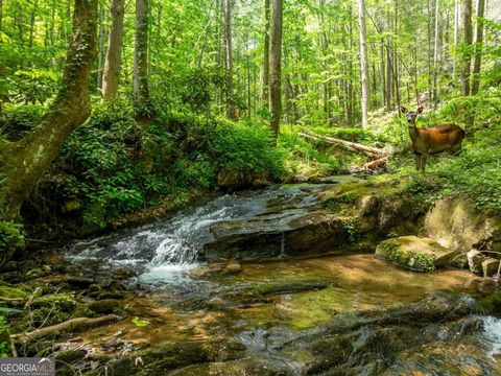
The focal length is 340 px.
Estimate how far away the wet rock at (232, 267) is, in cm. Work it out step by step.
Edge pixels: (223, 268), (242, 268)
True size ≈ 33.8 cm
Size in the image = 242 - 223 = 19 px
Distance = focal length * true size / size in the image = 340 * 33.8 / 19 = 604.8 cm
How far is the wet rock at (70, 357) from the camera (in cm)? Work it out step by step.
Edge pixels: (55, 358), (86, 354)
True size ≈ 26.4 cm
Size in the image = sqrt((86 - 55)^2 + (358 - 354)^2) = 31 px
Distance = focal length * true size / size in the image = 340 * 26.4 / 31 = 289.5 cm
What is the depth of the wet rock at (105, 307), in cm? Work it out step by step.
Edge pixels: (88, 306), (118, 306)
True size ≈ 35.6 cm
Size in the image = 118 - 88 = 30 px
Distance = focal length * true size / size in the image = 340 * 35.6 / 30 = 403.5 cm
